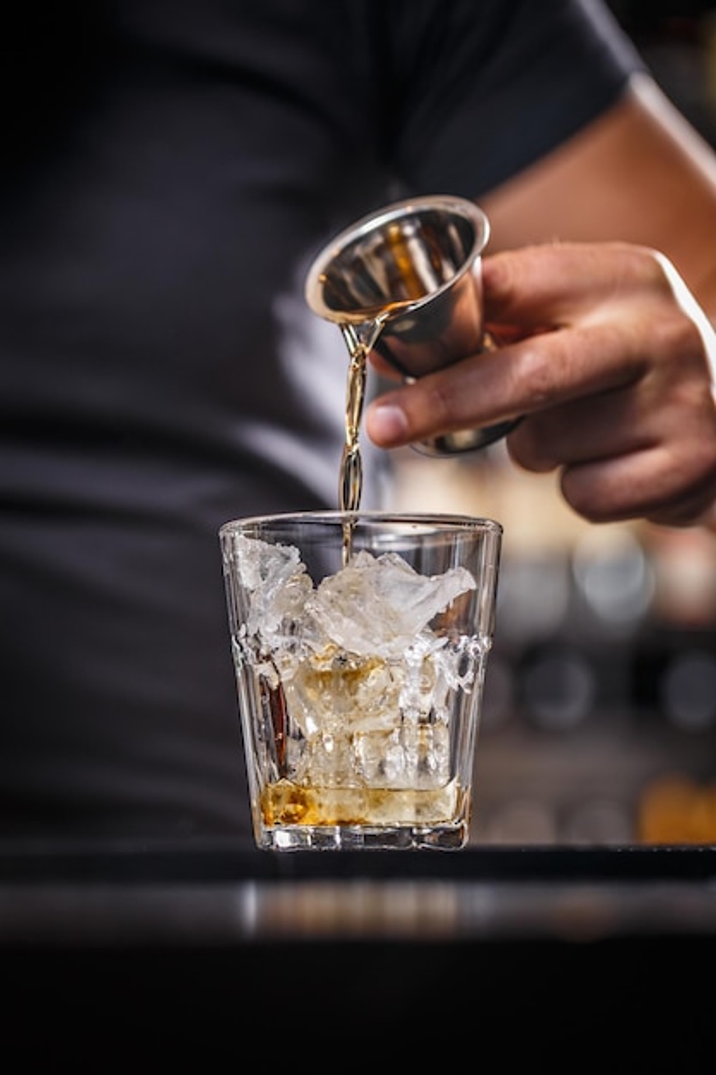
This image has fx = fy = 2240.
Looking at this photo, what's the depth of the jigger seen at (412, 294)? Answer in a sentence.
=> The depth is 29 inches.
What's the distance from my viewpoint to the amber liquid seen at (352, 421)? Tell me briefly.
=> Looks like 28 inches.
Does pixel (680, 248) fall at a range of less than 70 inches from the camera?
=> yes
